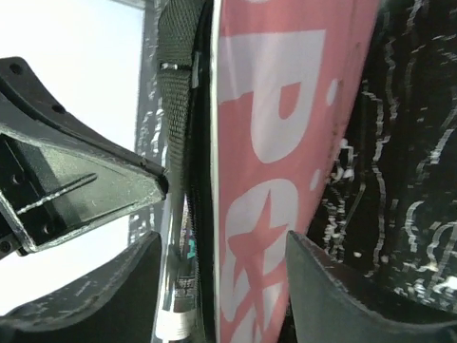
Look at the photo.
By how much, and which way, is the black webbing strap at column 180, row 19 off to the side of the gripper?
16 mm to the left
Find the distance between the black webbing strap at column 180, row 19 and the camera.
133 mm
Could you estimate how far the pink cover at column 266, row 8 is from the fingertips of the gripper?
100 mm
